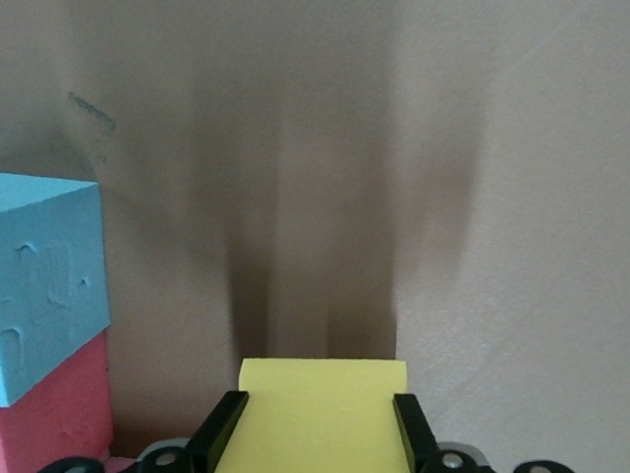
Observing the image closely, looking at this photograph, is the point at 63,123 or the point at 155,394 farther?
the point at 155,394

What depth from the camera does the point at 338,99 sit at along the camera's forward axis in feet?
0.557

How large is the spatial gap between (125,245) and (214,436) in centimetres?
9.6

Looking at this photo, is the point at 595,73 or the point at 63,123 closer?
the point at 595,73

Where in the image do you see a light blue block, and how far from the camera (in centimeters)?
[25, 285], 15.7 centimeters

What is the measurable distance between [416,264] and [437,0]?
9.2cm

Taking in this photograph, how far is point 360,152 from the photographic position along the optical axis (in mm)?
174

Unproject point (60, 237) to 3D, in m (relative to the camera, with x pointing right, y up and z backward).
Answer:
(-0.088, 0.000, -0.172)

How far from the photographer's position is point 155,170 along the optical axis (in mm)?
187

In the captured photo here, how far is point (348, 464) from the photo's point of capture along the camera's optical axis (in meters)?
0.127

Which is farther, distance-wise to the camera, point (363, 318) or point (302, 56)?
point (363, 318)

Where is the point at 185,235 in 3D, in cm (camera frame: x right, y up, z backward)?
(-5.1, 0.0, -19.2)

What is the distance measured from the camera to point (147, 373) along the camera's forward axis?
0.212 metres

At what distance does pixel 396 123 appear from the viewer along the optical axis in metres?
0.169

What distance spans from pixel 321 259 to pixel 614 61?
0.123 metres

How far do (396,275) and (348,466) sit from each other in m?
0.077

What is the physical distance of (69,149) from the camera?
189 millimetres

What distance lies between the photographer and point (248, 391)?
0.155m
